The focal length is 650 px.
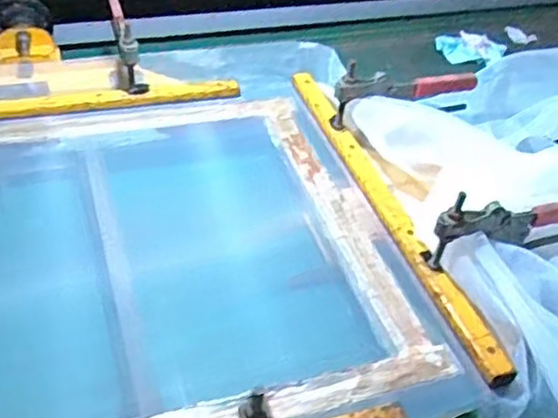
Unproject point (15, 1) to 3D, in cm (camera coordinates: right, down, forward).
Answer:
(-42.7, -33.7, 106.8)

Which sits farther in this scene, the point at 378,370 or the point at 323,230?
the point at 323,230

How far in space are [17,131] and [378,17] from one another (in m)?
0.748

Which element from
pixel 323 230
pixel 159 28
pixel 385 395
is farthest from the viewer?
pixel 159 28

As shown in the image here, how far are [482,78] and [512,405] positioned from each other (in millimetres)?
583

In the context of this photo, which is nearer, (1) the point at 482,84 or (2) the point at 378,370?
(2) the point at 378,370

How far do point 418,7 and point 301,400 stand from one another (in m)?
0.937

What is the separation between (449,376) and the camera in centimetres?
64.5

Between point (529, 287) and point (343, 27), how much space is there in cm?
77.9

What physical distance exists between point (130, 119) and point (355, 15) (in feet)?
1.943

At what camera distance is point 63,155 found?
897 mm

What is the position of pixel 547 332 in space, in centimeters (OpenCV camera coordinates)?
(27.2, 12.5, 65.2)

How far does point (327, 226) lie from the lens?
31.55 inches

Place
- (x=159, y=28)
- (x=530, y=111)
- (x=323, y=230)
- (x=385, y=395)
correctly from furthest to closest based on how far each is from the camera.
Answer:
1. (x=159, y=28)
2. (x=530, y=111)
3. (x=323, y=230)
4. (x=385, y=395)

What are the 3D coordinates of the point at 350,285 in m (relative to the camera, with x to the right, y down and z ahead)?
(0.080, 0.086, 0.733)

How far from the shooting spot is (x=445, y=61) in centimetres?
124.0

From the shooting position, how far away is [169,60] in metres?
1.014

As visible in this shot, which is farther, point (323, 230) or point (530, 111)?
point (530, 111)

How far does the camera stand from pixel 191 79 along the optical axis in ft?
3.337

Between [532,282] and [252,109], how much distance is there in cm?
47.7

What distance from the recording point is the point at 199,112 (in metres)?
0.940

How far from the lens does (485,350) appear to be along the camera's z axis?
2.124 feet

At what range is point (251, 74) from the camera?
3.310 ft
